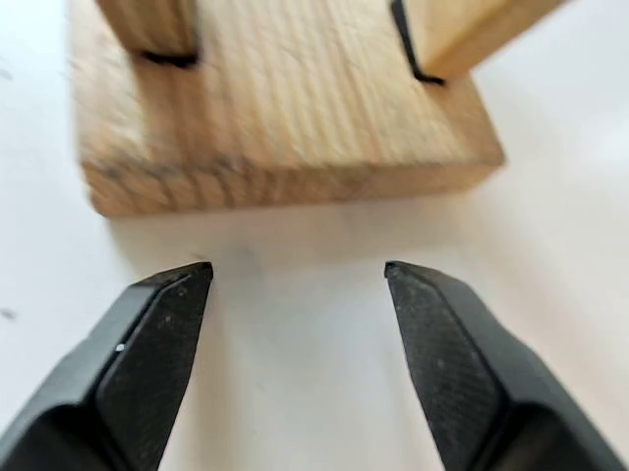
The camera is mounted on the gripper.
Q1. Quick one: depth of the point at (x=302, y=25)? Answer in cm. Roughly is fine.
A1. 11 cm or so.

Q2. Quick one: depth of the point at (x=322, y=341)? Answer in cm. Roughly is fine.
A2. 10 cm or so.

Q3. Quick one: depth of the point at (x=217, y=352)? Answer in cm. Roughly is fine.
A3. 9 cm or so.

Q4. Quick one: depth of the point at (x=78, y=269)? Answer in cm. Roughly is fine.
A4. 9 cm or so.

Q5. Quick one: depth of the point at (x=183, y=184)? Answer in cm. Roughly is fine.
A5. 9 cm or so.

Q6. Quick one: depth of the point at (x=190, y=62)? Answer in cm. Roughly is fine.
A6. 9 cm or so.

